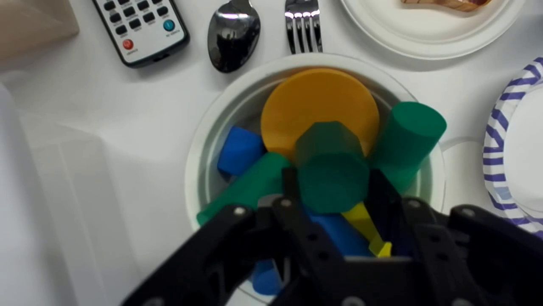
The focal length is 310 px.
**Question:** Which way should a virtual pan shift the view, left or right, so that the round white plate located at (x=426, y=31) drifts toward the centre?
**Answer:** Right

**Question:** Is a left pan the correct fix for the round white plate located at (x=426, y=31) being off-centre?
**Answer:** No

